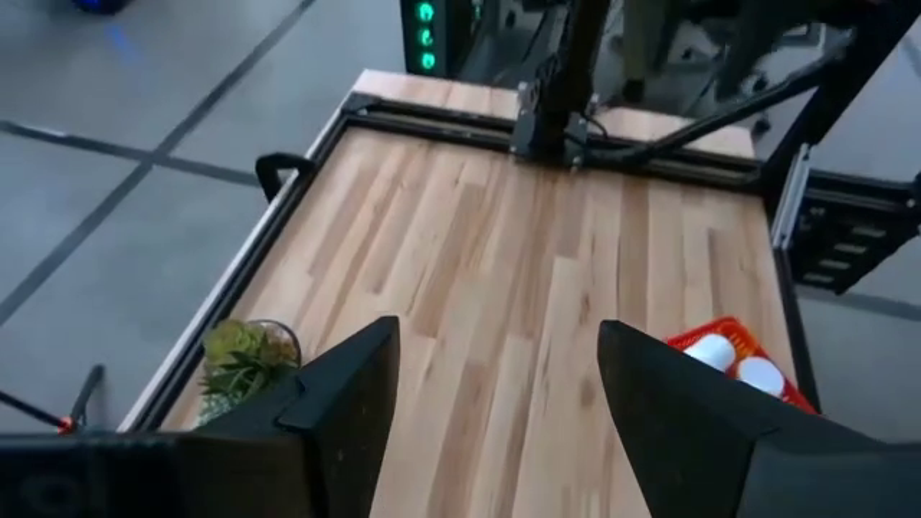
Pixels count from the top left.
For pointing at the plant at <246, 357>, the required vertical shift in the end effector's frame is down.
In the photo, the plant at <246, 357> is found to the left of the gripper.
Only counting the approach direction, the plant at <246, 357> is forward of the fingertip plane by 31.4 cm.
